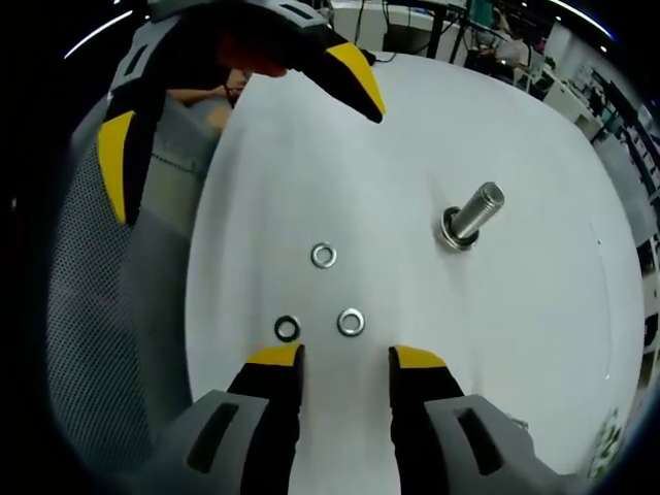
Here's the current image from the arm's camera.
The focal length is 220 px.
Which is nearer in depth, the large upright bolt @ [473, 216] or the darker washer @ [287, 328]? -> The large upright bolt
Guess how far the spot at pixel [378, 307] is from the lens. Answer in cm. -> 14.9 cm
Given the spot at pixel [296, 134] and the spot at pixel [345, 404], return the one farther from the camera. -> The spot at pixel [296, 134]
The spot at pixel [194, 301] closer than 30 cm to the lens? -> Yes
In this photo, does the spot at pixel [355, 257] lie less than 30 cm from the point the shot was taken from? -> Yes
